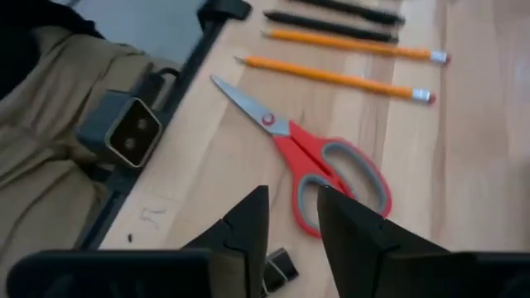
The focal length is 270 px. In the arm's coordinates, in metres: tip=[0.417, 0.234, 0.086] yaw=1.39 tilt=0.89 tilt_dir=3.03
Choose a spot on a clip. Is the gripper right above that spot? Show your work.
Clip: at (280, 266)
Going straight down, the gripper lands at: (293, 239)
Gap right in the picture ≈ -0.010 m
Gap up in the picture ≈ -0.018 m
Picture right, in the arm's axes = (cos(yaw), sin(yaw)) = (cos(1.39), sin(1.39)) = (0.180, 0.984)
Picture up, in the arm's axes = (-sin(yaw), cos(yaw)) = (-0.984, 0.180)
Move = gap right × picture right + gap up × picture up = -0.010 × (0.180, 0.984) + (-0.018) × (-0.984, 0.180) = (0.016, -0.013) m
Target = tip + move = (0.417, 0.234) + (0.016, -0.013) = (0.433, 0.221) m
Distance to move = √(0.016² + (-0.013)²) = 0.021 m
Lined up (within 0.02 m)? 0.021 ≥ 0.02, so no
